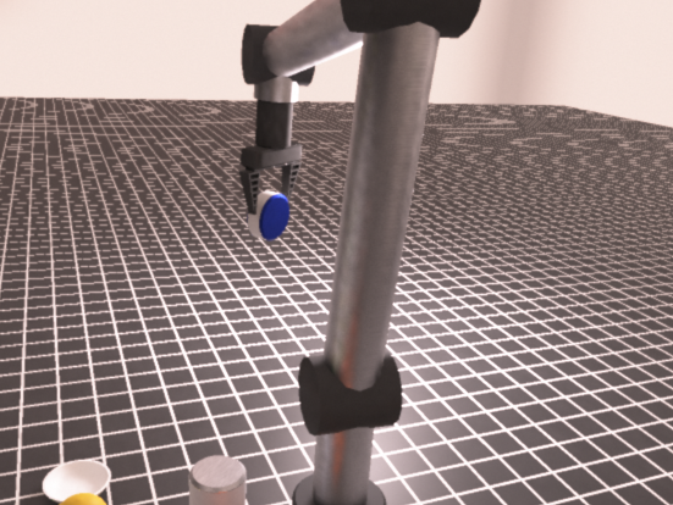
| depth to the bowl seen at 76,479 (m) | 0.918 |
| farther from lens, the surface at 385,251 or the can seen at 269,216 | can seen at 269,216 |
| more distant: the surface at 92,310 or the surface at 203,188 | surface at 203,188 |
